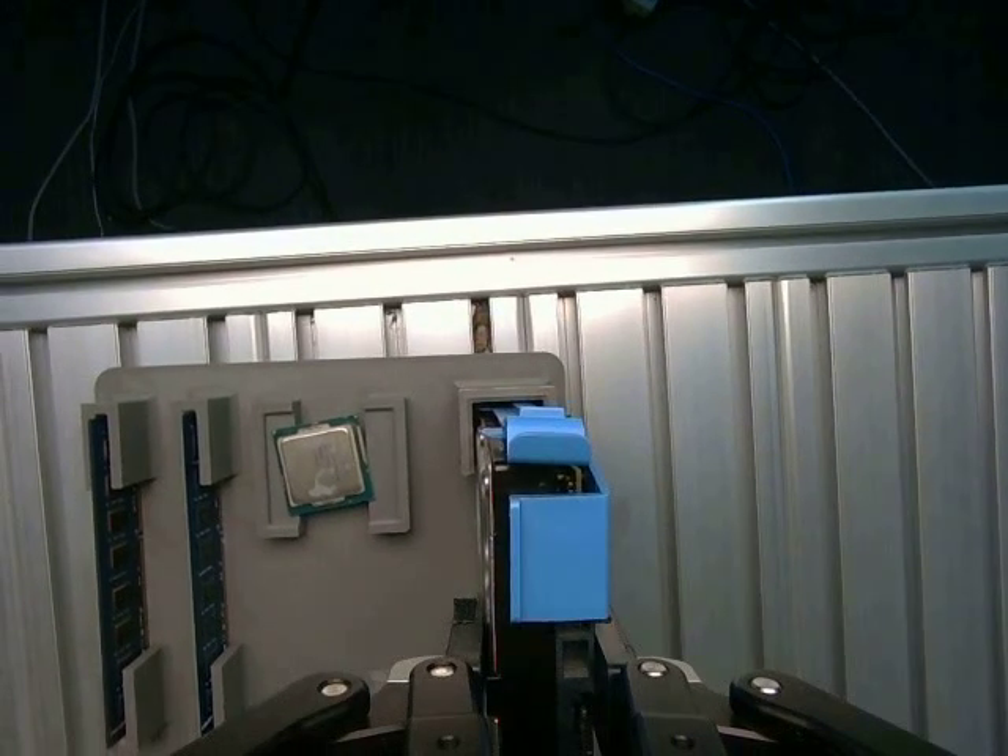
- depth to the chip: 26.4 centimeters
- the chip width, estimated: 3.6 centimeters
